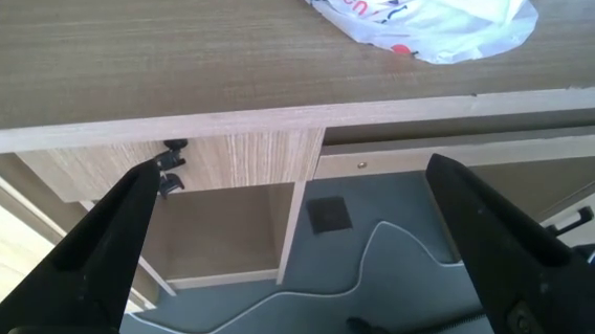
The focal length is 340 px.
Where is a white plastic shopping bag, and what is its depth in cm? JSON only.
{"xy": [423, 23], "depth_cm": 27.7}
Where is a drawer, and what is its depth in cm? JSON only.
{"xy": [240, 160], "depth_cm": 37.8}
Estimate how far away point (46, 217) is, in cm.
42.5
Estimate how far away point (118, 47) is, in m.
0.302
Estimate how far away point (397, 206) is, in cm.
107.9
